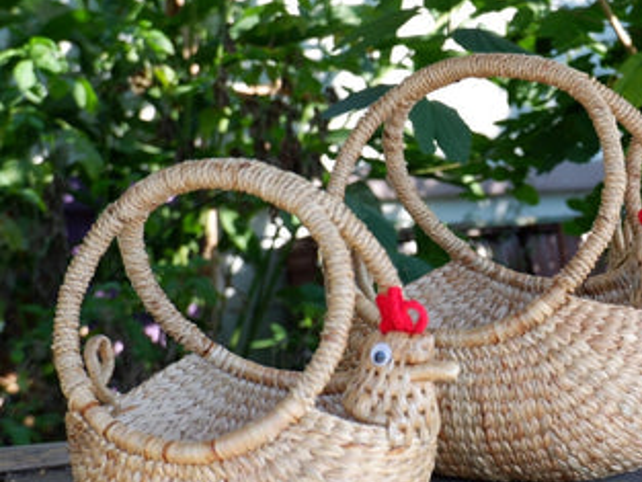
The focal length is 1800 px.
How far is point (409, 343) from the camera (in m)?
1.189
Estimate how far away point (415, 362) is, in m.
1.193
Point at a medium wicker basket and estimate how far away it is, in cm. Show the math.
Position in the image: (569, 320)
Opposite edges: (458, 58), (626, 468)
Size in the image = √((626 - 458)² + (468 - 58)²) = 443 px
Real size ≈ 33.3 cm
Distance from the camera = focal length · real size / size in the image = 1800 · 33.3 / 443 = 135.3 cm
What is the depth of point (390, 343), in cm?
118.9
